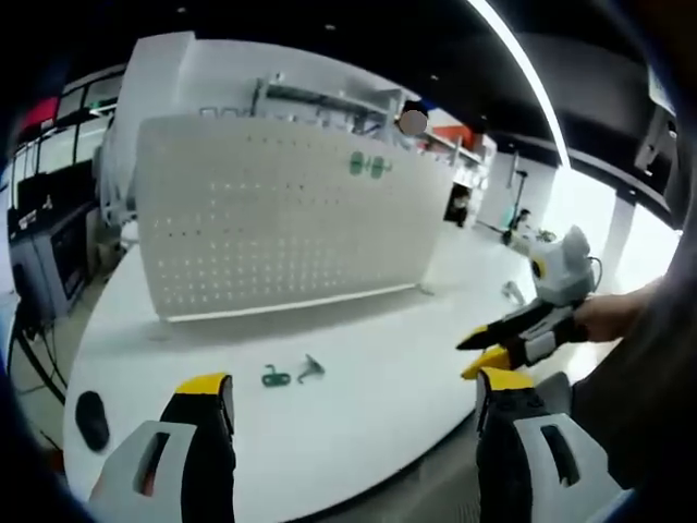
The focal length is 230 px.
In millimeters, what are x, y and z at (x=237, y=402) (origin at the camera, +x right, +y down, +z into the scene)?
(-163, 194, 259)

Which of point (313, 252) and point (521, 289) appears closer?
point (313, 252)

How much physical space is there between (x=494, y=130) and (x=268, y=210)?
198.30 inches

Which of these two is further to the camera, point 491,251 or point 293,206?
point 491,251

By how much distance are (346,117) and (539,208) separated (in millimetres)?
4380

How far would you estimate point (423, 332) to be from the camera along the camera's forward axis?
0.492 meters

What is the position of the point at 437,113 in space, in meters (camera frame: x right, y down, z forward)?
(1.529, -2.735, 3.294)

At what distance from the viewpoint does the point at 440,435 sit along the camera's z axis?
25.9cm

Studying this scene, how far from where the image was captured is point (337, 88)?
236.8 centimetres

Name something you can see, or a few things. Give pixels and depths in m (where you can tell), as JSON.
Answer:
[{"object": "white table", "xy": [370, 403], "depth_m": 0.308}, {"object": "white perforated mounting plate", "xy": [272, 218], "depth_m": 0.383}, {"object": "dark computer mouse", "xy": [90, 420]}]

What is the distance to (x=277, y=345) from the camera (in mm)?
381

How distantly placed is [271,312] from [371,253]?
10.35 inches

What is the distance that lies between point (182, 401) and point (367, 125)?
3.382 m

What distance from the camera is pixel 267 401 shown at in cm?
27.6

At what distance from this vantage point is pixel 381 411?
0.298 m

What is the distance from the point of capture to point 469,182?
3.963m

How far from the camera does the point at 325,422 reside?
26.7cm

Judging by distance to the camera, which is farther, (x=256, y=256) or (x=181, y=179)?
(x=256, y=256)
